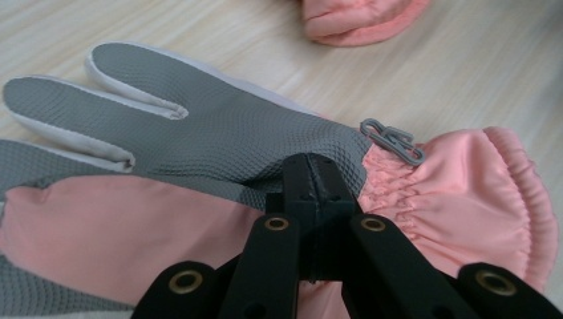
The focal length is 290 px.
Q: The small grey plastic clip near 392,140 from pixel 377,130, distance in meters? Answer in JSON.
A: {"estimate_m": 0.009}
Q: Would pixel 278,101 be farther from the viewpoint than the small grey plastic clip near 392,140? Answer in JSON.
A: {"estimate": true}
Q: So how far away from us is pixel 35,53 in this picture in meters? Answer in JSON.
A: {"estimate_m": 0.145}
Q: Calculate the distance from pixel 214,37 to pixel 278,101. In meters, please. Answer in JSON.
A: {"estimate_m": 0.052}
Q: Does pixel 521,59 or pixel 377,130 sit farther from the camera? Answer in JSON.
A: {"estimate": "pixel 521,59"}
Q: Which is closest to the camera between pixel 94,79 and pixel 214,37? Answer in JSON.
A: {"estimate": "pixel 94,79"}
